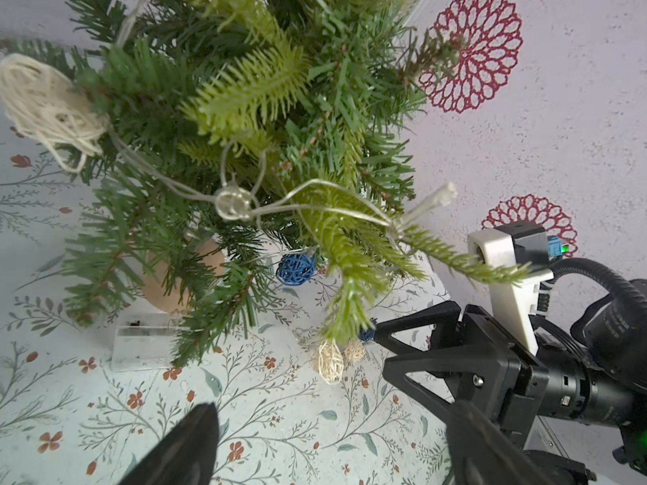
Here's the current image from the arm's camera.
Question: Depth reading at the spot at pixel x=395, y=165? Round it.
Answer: ~17 centimeters

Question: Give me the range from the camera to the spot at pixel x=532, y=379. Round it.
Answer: ~18 centimeters

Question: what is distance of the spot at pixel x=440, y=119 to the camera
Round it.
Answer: ~69 centimeters

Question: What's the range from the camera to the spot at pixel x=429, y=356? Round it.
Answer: ~21 centimeters

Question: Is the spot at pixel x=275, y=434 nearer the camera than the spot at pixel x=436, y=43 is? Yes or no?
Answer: no

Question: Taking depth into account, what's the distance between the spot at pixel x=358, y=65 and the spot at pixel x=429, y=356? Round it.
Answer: ~17 centimeters

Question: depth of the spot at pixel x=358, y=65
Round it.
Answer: ~14 centimeters

